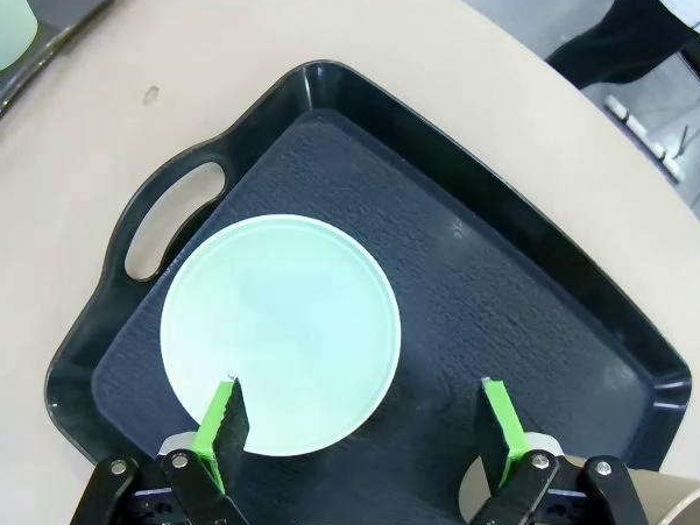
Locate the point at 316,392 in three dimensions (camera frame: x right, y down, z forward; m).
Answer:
(-0.016, 0.061, 0.191)

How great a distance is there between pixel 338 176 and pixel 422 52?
0.421 feet

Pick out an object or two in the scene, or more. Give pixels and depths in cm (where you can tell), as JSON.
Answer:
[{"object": "tan tumbler", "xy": [677, 517]}, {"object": "mint green bowl", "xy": [281, 331], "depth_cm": 19.8}, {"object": "dark mat", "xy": [479, 278], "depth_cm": 26.3}]

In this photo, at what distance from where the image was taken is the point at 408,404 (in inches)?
9.49

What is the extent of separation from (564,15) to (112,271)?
1.84m

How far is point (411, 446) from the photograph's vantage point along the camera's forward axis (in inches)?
9.30

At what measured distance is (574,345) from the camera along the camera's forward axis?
0.863 ft

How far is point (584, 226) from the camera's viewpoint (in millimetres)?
284

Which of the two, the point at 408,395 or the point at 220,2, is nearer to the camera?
the point at 408,395

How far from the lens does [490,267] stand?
266 mm

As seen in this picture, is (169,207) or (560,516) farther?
(169,207)

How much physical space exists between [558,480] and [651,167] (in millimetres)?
346

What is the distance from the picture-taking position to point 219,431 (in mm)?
107

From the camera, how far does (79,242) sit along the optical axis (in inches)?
9.33

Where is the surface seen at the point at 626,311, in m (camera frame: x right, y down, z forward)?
(0.197, 0.034, 0.256)

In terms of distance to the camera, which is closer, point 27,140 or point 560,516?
point 560,516

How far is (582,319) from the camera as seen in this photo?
26.9cm

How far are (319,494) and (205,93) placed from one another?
272 mm
